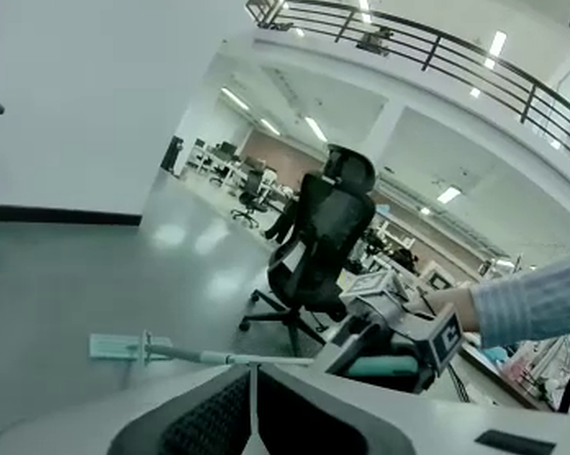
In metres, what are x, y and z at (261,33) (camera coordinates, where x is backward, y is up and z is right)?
(-3.479, 3.171, -0.293)

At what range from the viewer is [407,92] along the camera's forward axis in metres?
2.806

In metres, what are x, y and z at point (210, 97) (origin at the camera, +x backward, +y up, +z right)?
(-4.595, 2.686, -1.449)

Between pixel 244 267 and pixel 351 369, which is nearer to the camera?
pixel 351 369

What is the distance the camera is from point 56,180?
108.4cm

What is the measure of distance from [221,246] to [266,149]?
3.121 meters

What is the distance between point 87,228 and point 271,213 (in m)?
3.909

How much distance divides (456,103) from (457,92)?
0.153m

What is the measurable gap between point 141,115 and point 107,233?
2.808 feet

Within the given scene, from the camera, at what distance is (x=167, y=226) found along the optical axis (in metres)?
2.213

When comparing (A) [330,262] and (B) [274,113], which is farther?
(B) [274,113]

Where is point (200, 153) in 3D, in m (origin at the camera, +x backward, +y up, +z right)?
(-4.961, 1.614, -1.758)

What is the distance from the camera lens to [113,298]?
101.6cm

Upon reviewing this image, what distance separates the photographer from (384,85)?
2901mm

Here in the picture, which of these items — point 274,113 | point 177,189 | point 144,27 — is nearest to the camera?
point 144,27

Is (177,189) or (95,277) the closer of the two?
(95,277)

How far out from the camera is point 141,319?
3.325 feet

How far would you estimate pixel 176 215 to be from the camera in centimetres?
264.4

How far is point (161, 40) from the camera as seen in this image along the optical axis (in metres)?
1.190

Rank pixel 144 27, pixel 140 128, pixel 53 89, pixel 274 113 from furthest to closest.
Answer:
pixel 274 113 > pixel 140 128 > pixel 144 27 > pixel 53 89

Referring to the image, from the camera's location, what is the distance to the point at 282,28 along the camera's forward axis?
3.544 metres

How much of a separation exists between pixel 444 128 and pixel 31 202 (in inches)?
156.19

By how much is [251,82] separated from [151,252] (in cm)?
432.5
